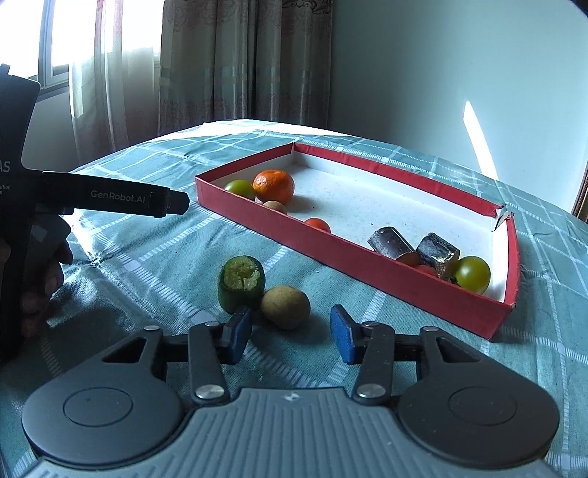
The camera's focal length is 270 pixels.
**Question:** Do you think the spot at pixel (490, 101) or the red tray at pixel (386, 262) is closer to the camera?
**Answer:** red tray at pixel (386, 262)

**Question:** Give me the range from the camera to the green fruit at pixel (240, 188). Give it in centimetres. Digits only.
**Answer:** 26.6

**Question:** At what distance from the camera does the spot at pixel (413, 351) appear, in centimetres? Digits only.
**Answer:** 8.1

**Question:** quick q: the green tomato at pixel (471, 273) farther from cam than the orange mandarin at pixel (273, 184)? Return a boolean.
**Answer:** false

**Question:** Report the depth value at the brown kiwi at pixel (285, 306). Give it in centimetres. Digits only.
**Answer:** 15.5

